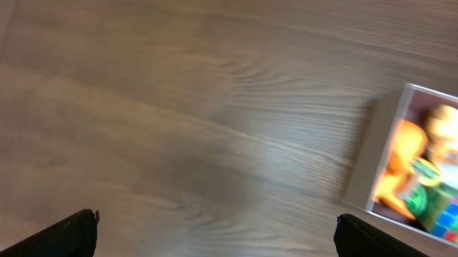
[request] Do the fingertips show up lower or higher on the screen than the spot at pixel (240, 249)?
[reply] higher
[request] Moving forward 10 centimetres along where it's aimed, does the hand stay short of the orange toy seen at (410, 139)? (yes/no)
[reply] yes
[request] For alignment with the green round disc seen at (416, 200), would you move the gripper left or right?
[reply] right
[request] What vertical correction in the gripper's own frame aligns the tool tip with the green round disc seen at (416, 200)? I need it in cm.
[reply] down: 17.3 centimetres
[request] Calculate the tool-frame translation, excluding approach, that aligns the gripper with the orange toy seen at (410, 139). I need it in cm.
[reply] right: 28.6 centimetres, down: 9.1 centimetres
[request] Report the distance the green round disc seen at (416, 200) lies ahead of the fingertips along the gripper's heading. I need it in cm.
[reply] 21.2 centimetres
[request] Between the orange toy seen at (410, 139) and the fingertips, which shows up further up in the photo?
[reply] the orange toy seen at (410, 139)
